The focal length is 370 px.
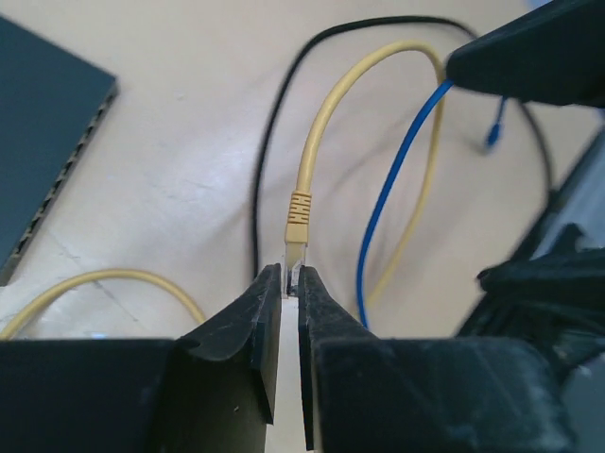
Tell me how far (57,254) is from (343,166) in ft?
0.78

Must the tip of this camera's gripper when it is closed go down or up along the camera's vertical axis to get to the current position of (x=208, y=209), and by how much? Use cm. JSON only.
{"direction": "up", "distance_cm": 3.4}

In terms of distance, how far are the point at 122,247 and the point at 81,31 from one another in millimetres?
165

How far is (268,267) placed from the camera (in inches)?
5.55

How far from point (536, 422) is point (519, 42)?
5.66 inches

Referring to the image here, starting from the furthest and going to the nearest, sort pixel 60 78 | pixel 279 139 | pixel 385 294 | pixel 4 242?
pixel 385 294 → pixel 279 139 → pixel 60 78 → pixel 4 242

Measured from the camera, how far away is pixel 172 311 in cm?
27.5

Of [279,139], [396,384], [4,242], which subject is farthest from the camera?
[279,139]

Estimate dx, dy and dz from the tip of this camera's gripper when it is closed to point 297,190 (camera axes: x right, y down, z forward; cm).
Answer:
(0.3, -3.4, 0.6)

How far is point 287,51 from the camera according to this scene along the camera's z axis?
337mm

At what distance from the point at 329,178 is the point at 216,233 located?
114 millimetres

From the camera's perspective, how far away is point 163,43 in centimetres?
29.5

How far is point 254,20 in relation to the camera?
32.8cm

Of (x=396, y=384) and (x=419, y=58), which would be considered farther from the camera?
(x=419, y=58)

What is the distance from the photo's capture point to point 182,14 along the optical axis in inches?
11.96

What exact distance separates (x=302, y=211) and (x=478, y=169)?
33.2 cm

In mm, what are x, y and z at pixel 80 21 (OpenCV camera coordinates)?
(-168, -158, 274)

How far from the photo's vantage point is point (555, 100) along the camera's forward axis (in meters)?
0.15

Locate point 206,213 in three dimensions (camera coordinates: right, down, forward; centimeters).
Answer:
(-7.8, -1.4, 29.3)

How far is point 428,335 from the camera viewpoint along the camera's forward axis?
0.36 m

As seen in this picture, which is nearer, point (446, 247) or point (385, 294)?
point (385, 294)

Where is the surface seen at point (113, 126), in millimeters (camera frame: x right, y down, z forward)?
(-143, -78, 274)

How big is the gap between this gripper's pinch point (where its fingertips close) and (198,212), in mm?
164

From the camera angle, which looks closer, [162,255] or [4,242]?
[4,242]

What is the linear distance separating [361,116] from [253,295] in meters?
0.29

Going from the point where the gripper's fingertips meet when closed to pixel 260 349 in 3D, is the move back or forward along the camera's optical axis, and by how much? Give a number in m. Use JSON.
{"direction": "back", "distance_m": 0.076}

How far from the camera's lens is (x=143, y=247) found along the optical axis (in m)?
0.27
